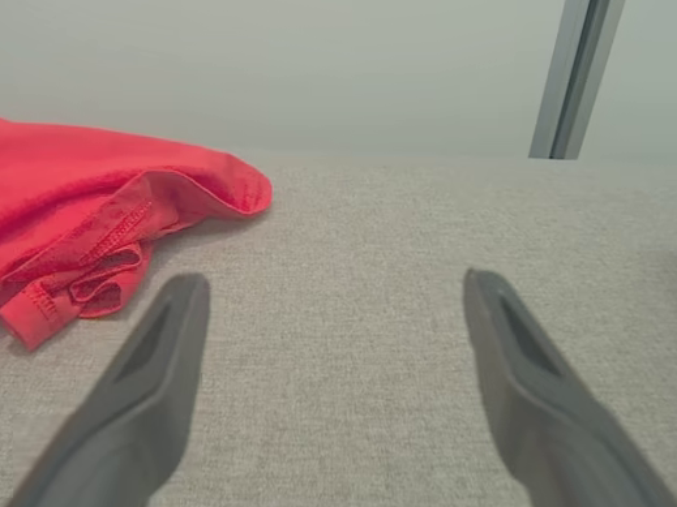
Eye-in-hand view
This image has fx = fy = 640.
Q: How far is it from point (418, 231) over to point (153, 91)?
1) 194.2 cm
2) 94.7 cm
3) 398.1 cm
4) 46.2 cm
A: 4)
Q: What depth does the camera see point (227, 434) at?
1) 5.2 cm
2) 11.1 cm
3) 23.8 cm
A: 3)
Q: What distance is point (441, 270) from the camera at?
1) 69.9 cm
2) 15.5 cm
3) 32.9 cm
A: 3)
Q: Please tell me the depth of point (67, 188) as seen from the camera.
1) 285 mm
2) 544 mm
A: 1)
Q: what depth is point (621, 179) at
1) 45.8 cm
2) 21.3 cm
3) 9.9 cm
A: 1)
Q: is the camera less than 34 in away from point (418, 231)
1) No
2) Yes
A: 2)
